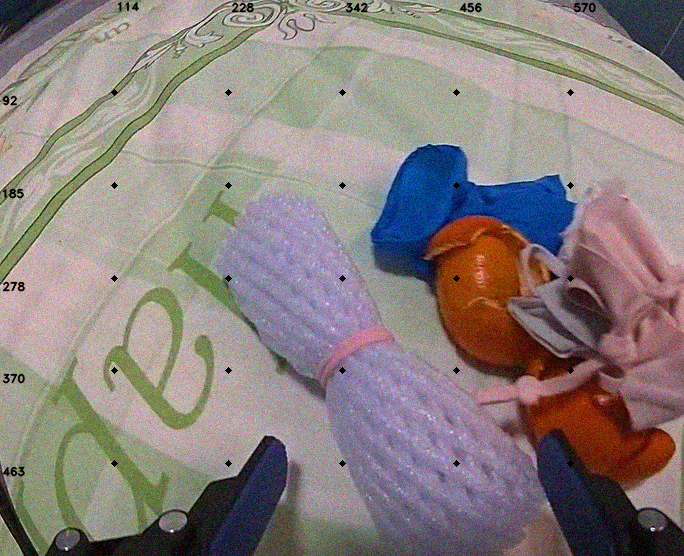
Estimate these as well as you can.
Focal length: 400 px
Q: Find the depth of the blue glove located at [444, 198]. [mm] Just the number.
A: 170
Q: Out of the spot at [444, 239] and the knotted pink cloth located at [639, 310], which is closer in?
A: knotted pink cloth located at [639, 310]
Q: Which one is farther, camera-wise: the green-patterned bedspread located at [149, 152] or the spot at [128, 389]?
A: green-patterned bedspread located at [149, 152]
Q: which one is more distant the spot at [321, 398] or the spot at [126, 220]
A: spot at [126, 220]
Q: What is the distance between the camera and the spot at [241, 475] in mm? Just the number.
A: 90
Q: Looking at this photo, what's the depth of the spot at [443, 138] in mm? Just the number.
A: 240
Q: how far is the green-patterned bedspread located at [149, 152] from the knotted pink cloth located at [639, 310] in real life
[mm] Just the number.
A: 269
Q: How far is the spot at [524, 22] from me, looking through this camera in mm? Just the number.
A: 390
